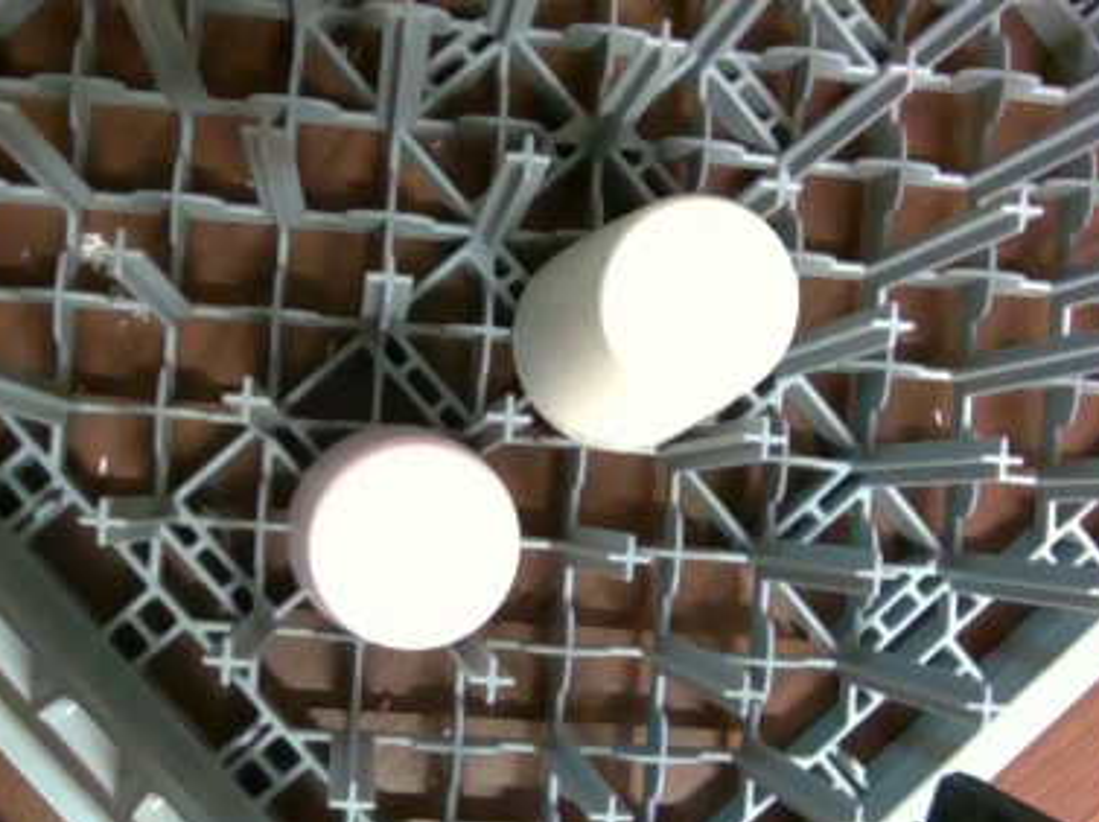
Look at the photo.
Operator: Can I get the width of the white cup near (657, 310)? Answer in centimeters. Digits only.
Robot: 6.1
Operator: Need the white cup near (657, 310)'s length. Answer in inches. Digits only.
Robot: 3.5
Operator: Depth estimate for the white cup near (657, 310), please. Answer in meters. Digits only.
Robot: 0.258
